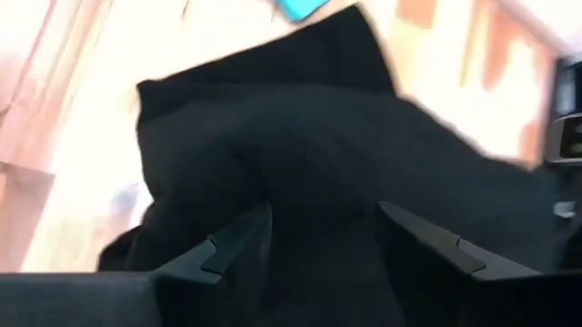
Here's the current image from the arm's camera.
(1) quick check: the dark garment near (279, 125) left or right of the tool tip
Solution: From what I can see, left.
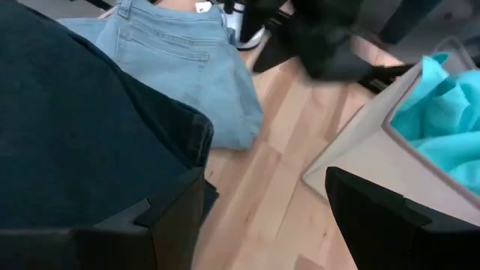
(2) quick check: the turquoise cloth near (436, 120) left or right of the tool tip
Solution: From what I can see, right.
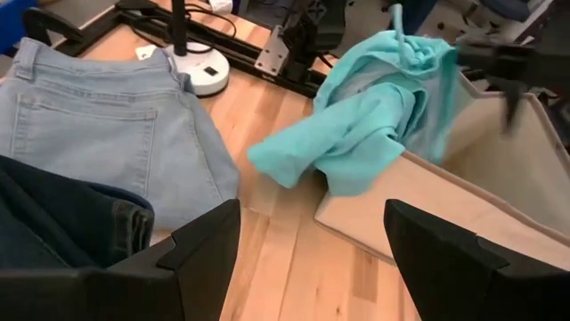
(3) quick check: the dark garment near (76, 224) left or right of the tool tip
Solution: From what I can see, left.
